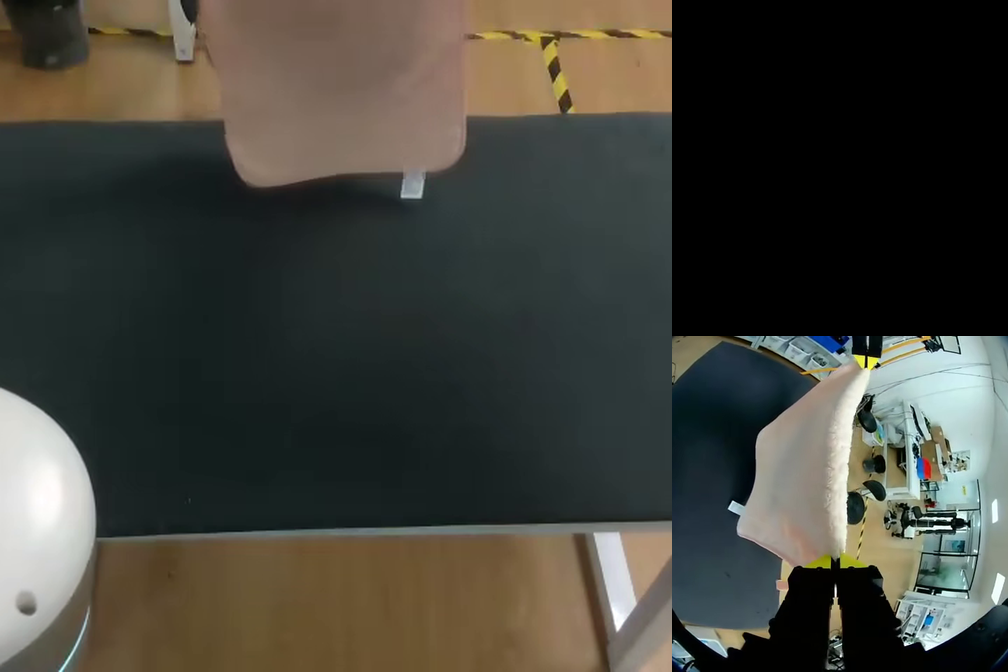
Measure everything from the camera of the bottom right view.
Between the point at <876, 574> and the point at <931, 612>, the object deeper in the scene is the point at <931, 612>.
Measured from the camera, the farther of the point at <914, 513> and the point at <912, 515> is the point at <912, 515>.
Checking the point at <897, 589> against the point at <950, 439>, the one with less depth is the point at <950, 439>.
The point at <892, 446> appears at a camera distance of 2.65 m.
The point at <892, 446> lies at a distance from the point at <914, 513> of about 1.38 m.
